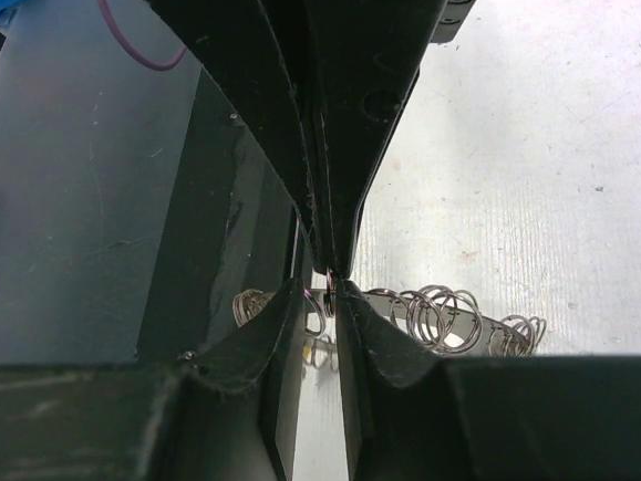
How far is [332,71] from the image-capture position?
0.08m

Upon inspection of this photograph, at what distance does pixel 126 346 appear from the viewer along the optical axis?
0.39m

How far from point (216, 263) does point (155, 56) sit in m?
0.30

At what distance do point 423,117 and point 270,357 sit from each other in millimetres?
350

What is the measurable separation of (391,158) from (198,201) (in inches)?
7.50

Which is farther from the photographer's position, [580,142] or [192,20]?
[580,142]

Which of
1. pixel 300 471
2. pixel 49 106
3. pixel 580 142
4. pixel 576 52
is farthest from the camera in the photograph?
pixel 49 106

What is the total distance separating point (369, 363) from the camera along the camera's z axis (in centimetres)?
7.8

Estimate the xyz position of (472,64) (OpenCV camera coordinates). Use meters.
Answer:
(0.139, -0.162, 0.395)

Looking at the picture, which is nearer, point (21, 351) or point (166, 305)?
point (166, 305)

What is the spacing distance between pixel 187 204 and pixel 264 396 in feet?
1.29

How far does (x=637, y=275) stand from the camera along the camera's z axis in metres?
0.29

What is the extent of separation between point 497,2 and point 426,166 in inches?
7.45

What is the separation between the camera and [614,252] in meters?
0.30

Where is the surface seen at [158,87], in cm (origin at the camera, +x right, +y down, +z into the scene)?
(-19.0, -18.0, 51.1)

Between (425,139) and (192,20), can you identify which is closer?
(192,20)

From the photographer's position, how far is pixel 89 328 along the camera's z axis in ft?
1.35

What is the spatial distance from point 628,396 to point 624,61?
16.71 inches

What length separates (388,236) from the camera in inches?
14.09

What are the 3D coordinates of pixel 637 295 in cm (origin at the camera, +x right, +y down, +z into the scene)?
(21.3, 3.7, 28.8)

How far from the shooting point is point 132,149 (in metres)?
0.48

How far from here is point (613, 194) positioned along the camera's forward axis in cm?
31.6

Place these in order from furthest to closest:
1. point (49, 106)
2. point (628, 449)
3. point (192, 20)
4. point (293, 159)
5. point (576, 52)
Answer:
point (49, 106) → point (576, 52) → point (293, 159) → point (192, 20) → point (628, 449)
